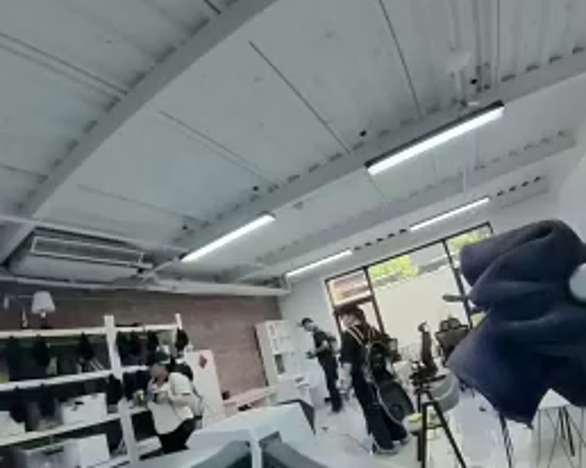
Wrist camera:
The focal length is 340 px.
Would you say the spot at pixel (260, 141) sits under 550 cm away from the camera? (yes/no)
yes
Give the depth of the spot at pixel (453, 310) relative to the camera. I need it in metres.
4.928 m
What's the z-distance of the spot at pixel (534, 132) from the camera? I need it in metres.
3.725 m
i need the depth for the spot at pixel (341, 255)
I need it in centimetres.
521.0 cm
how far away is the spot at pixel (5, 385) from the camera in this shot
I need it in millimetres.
1925 mm
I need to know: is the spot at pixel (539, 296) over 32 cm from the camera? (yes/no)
no
